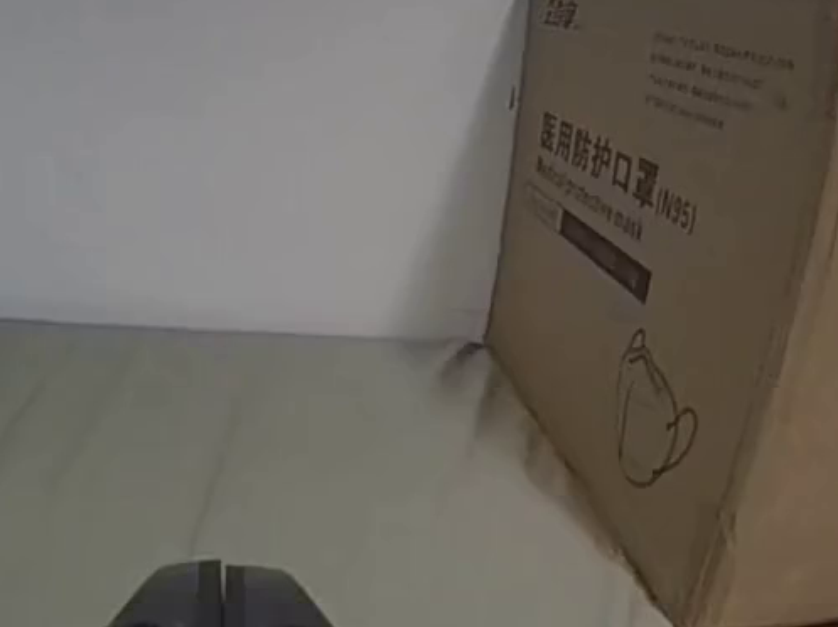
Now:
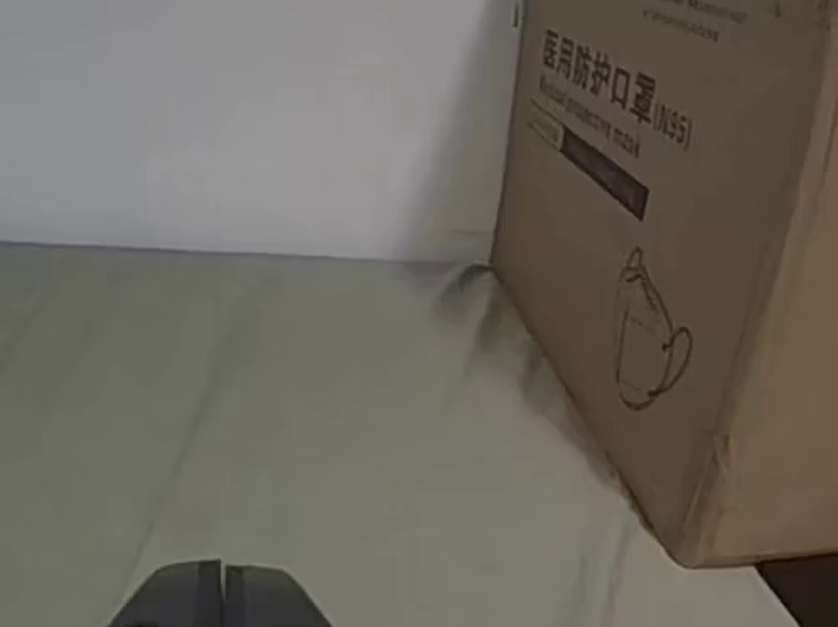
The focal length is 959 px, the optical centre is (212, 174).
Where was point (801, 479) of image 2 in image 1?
[805, 551]
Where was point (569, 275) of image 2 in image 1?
[567, 354]
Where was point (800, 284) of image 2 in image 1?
[804, 364]
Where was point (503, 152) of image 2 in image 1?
[498, 231]
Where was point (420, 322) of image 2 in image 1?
[420, 401]
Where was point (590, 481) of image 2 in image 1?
[595, 557]
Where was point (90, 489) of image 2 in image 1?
[104, 572]
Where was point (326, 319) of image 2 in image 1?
[327, 398]
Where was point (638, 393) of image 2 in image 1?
[641, 471]
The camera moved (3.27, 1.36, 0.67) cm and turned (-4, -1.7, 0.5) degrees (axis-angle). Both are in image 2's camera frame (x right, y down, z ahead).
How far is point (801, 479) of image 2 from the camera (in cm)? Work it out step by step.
Match in image 1: (805, 551)
Lens distortion: too large to triangulate
Depth by eye ≈ 58.9 cm
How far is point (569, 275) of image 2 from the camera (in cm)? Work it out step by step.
Match in image 1: (567, 354)
Lens distortion: too large to triangulate
Depth by eye ≈ 91.5 cm
